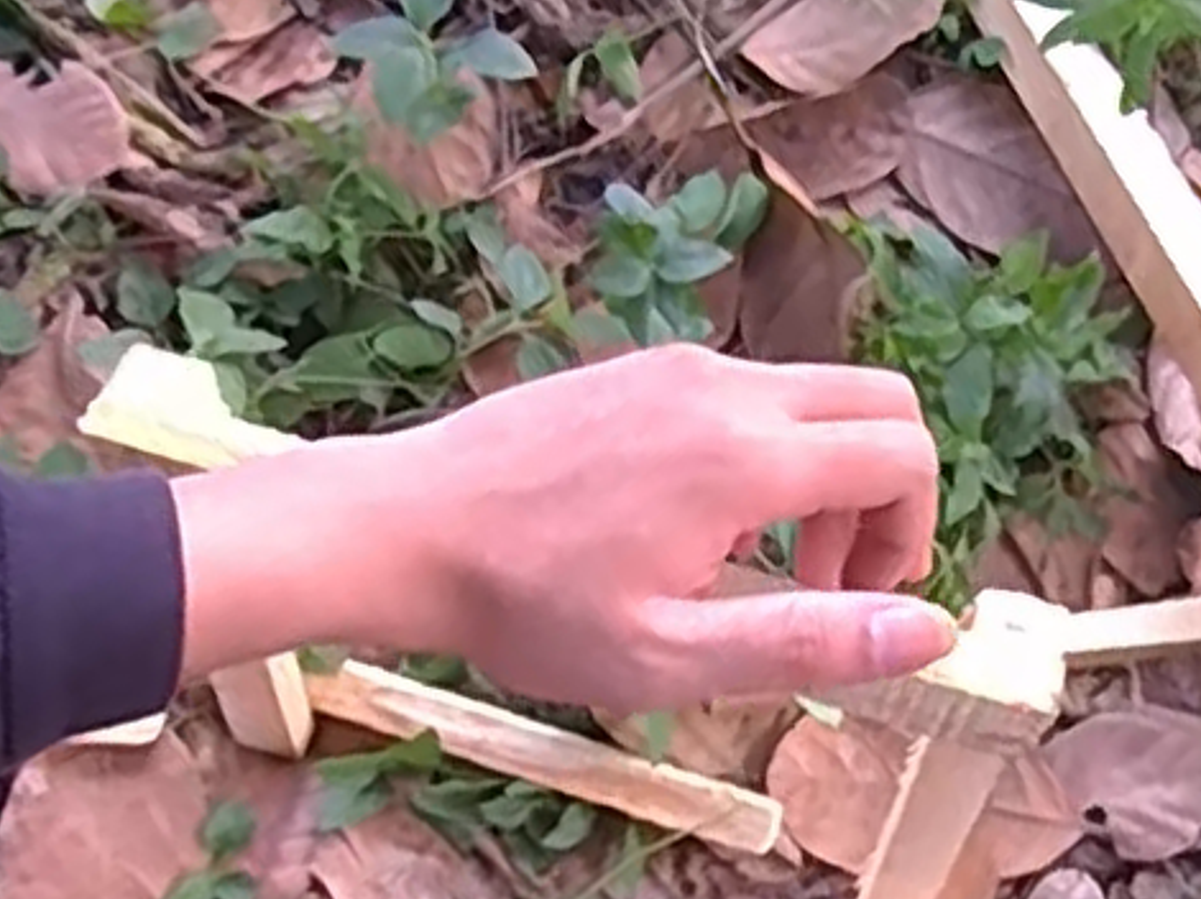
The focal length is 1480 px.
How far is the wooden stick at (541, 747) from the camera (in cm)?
58.0
